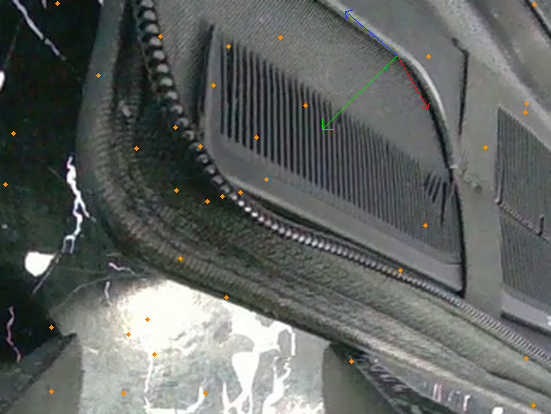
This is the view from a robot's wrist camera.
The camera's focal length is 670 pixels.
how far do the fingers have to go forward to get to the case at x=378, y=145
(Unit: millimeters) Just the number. 34
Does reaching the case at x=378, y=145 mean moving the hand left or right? right
